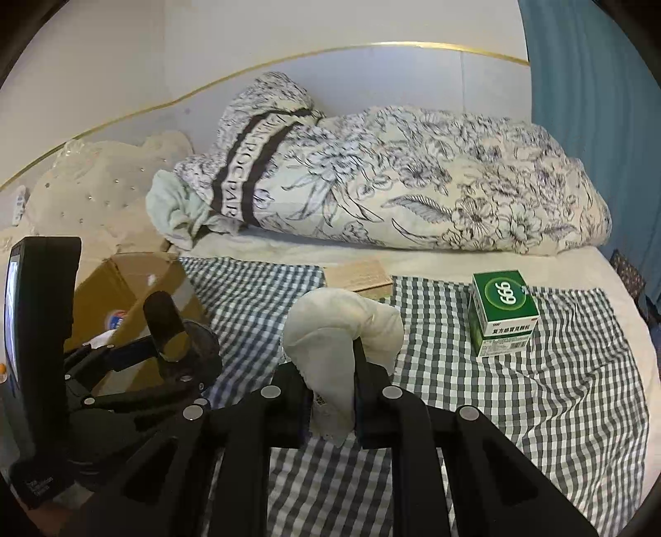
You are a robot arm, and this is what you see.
The point at [162, 408] sits 94 mm from the camera.
The estimated depth of the point at [337, 234] from the camera is 493 mm.
Relative to the camera, the point at [509, 314] sits at a depth of 246 mm.
The distance separating the point at [337, 234] and the point at [468, 266] is roughly 266 mm.
From the viewpoint of this photo, the point at [463, 133] is 541 mm away.
From where the picture was taken, the point at [141, 142] is about 1050 mm away.
As for the point at [435, 100] and the point at [468, 266], the farther away is the point at [435, 100].
